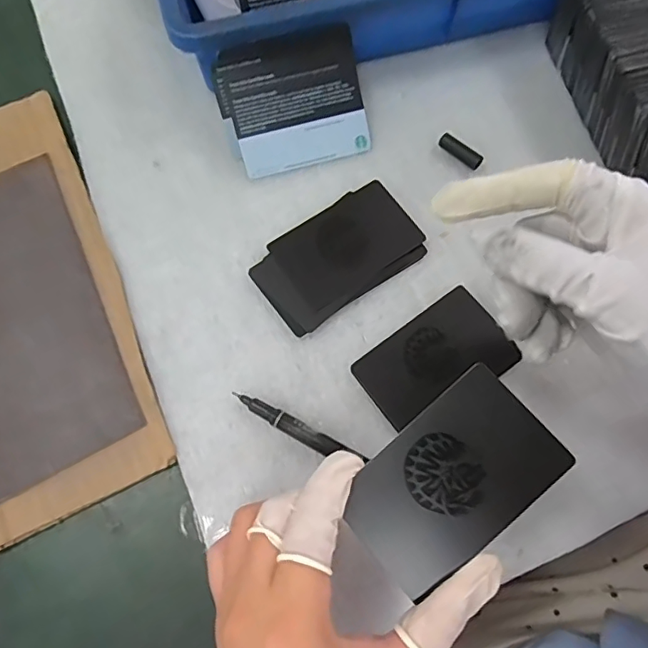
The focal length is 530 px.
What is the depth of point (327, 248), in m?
0.319
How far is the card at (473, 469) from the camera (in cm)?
21.4
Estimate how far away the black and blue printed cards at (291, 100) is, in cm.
34.0
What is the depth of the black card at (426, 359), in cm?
30.2
